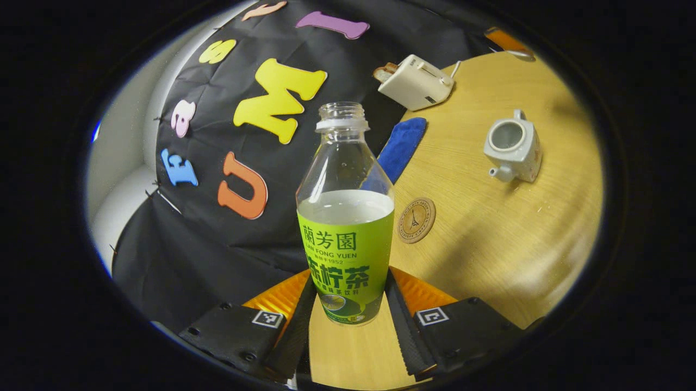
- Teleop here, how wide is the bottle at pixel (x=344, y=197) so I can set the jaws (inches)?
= 2.1
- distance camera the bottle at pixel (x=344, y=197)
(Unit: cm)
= 8.6
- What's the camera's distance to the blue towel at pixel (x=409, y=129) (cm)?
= 43.0
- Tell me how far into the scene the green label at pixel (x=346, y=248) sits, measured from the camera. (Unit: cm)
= 8.7
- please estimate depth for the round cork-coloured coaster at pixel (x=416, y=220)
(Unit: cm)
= 28.1
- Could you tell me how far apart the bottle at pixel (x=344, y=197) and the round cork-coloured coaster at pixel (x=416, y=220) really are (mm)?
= 233
